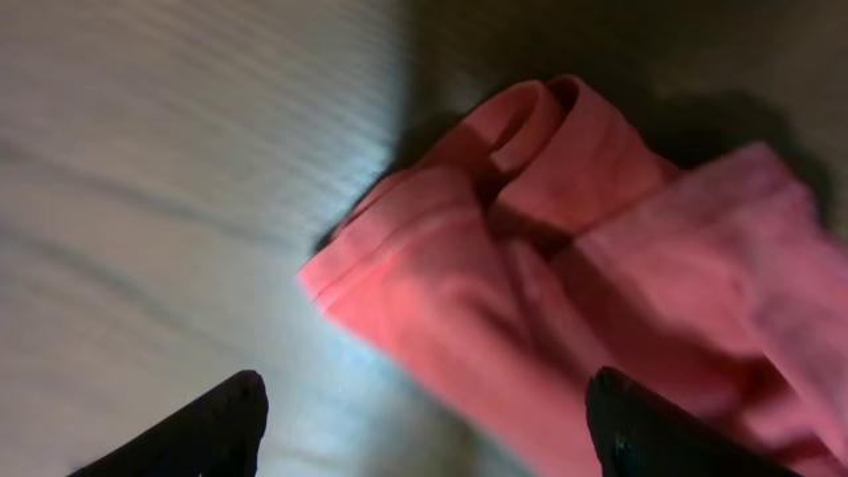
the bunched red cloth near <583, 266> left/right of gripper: Right
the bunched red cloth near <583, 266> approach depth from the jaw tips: 45mm
